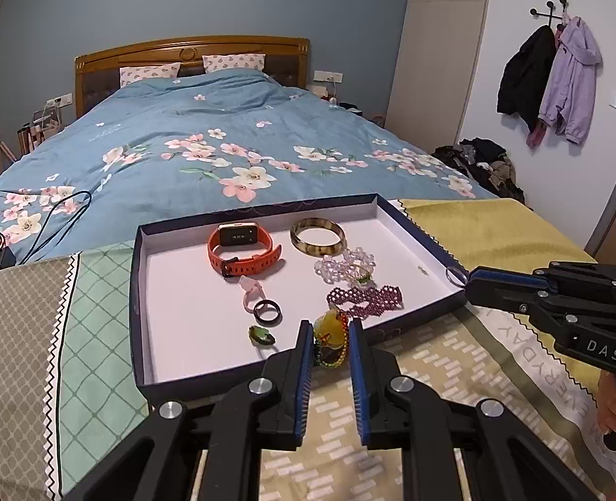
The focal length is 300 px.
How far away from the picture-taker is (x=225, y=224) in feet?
0.98

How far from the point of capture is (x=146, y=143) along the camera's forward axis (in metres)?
0.69

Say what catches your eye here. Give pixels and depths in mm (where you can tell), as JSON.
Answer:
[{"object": "blue floral duvet", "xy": [228, 145], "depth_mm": 783}, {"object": "silver ring", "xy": [454, 274]}, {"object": "green-and-beige patterned cloth", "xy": [37, 327]}, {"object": "purple bead bracelet", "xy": [363, 300]}, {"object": "black ring", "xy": [269, 313]}, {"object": "green ring", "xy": [263, 337]}]

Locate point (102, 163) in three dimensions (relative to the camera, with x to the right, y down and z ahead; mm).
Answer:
(-589, -246, 667)

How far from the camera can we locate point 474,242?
14.60 inches

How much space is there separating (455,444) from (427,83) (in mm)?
2534

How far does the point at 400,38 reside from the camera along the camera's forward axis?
2085 mm

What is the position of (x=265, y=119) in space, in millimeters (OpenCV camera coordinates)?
(-182, -545, 1150)

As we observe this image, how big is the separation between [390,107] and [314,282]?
2.69 m

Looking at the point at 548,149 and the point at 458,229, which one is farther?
the point at 548,149

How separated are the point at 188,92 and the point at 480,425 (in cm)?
189.0

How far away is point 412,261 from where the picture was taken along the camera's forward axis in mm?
323

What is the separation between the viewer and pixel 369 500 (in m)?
0.13

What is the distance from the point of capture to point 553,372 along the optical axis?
7.67 inches

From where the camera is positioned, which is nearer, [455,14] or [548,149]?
[548,149]

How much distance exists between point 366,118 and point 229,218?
8.479ft

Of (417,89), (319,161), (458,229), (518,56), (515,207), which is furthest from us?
(417,89)

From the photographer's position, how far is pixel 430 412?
6.4cm
